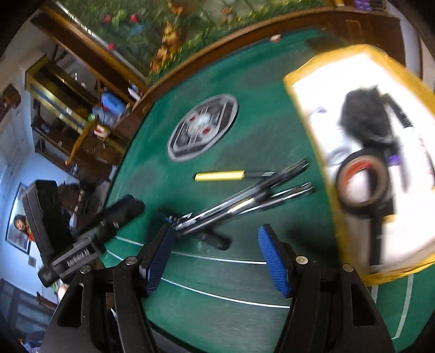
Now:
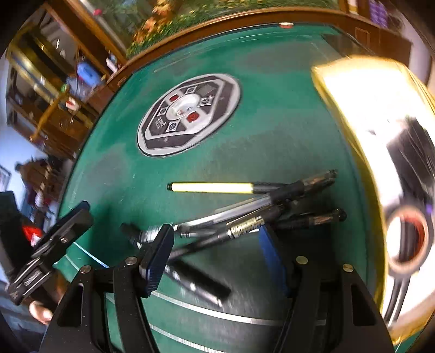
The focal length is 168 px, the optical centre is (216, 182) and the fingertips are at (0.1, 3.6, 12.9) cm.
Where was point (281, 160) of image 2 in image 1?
[266, 151]
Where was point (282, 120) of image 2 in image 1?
[268, 124]
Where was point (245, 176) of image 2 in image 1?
[241, 165]
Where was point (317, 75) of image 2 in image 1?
[286, 84]
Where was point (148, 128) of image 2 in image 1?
[175, 143]
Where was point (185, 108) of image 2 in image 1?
[201, 125]
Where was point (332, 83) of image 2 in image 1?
[297, 87]
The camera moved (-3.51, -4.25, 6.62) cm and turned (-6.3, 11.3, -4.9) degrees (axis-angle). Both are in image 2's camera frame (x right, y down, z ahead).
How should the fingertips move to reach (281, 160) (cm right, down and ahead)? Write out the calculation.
In image 1: (266, 151)
Lens distortion: small
With the camera's turn undone = (266, 151) rotated by (6.3, -11.3, 4.9) degrees = (235, 136)
Parallax in x = 235 − 281 = -46 px
Pixels from centre = 235 − 216 = 19 px
Depth = (focal length × move right − pixels from centre × move ahead) ÷ parallax = (168 × (-3.51) − 19 × 6.62) ÷ (-46) = (-589.68 − 125.78) ÷ (-46) = -715.46 ÷ (-46) = 15.6 cm
Right of the camera ≈ 6.4 cm
Down from the camera ≈ -2.3 cm
From the fingertips = (right, down, depth) − fingertips = (6.4, -2.3, 15.6) − (0.1, 3.6, 12.9) = (6.3, -5.9, 2.7) cm
Between the fingers? no
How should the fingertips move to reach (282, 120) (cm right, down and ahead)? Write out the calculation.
In image 1: (268, 124)
Lens distortion: noticeable, but triangulation still works here
With the camera's turn undone = (268, 124) rotated by (6.3, -11.3, 4.9) degrees = (240, 109)
Parallax in x = 240 − 282 = -42 px
Pixels from centre = 240 − 216 = 24 px
Depth = (focal length × move right − pixels from centre × move ahead) ÷ parallax = (168 × (-3.51) − 24 × 6.62) ÷ (-42) = (-589.68 − 158.88) ÷ (-42) = -748.56 ÷ (-42) = 17.8 cm
Right of the camera ≈ 7.8 cm
Down from the camera ≈ -7.3 cm
From the fingertips = (right, down, depth) − fingertips = (7.8, -7.3, 17.8) − (0.1, 3.6, 12.9) = (7.7, -10.9, 4.9) cm
Between the fingers? no
